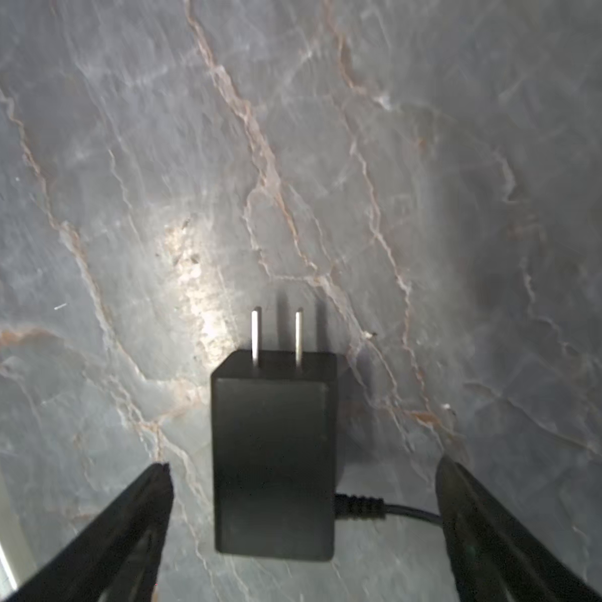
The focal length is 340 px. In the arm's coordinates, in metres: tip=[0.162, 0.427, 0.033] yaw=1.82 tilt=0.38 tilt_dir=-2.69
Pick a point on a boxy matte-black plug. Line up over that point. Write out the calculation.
Boxy matte-black plug: pixel (273, 453)
Where the gripper would land: (299, 482)
Gap right in the image: about -0.007 m
Gap up in the image: about 0.008 m
Image right, in the arm's axes = (cos(yaw), sin(yaw)) = (cos(1.82), sin(1.82)) = (-0.247, 0.969)
Image up, in the arm's axes = (-sin(yaw), cos(yaw)) = (-0.969, -0.247)
Move = gap right * image right + gap up * image up = -0.007 * (-0.247, 0.969) + 0.008 * (-0.969, -0.247) = (-0.006, -0.009) m
New position = tip + move = (0.162, 0.427) + (-0.006, -0.009) = (0.156, 0.418) m
Distance to move = sqrt((-0.006)^2 + (-0.009)^2) = 0.011 m
Already lined up (within 0.02 m)? 0.011 < 0.02, so yes
